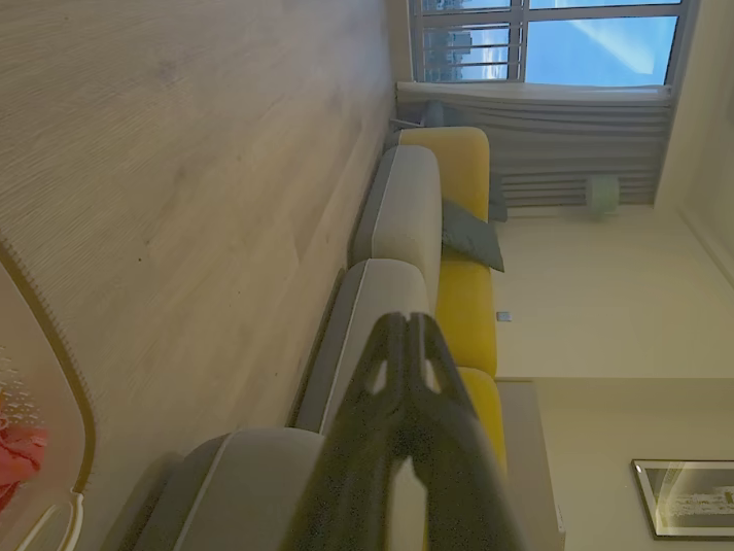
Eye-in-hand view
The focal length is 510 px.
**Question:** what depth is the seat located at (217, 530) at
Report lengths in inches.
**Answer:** 28.1 inches.

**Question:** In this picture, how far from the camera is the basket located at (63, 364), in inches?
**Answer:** 18.8 inches.

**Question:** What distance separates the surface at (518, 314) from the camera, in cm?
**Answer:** 318.5 centimeters.

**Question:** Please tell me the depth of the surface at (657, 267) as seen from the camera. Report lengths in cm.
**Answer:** 346.4 centimeters.

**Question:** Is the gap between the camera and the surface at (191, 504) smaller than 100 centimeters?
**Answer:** Yes.

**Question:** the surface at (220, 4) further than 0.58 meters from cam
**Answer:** Yes.

